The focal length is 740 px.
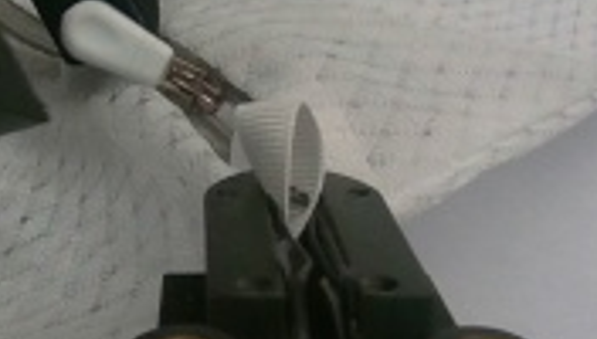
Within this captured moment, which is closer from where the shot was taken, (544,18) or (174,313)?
(174,313)

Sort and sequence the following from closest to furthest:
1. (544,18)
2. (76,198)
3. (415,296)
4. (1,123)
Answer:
(415,296) → (1,123) → (76,198) → (544,18)

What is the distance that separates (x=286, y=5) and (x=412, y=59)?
3.8 centimetres

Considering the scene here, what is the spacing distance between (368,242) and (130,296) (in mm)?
77

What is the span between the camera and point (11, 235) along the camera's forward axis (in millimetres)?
155

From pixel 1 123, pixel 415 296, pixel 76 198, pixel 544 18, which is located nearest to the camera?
pixel 415 296

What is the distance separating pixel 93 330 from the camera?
14.3cm

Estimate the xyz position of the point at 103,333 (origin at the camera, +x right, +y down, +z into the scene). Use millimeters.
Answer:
(-39, 33, 142)

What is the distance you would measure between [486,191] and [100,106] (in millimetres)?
105

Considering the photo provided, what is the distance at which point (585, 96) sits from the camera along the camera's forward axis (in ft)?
0.693

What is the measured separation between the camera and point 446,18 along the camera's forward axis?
0.734ft

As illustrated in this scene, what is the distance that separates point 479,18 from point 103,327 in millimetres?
147

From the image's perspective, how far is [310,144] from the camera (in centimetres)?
9.7

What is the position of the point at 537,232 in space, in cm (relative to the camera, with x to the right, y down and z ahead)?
(6.3, 1.7, 20.2)

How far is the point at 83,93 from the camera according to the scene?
0.162 meters

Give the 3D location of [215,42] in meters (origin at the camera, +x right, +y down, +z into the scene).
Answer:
(-0.023, -0.034, 0.198)

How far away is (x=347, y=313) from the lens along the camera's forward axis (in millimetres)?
79

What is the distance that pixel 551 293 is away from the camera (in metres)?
0.195

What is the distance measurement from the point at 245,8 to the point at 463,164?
7.2 cm

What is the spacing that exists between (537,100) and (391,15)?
0.046m

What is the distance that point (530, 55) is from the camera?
21.4cm

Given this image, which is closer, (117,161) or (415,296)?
(415,296)
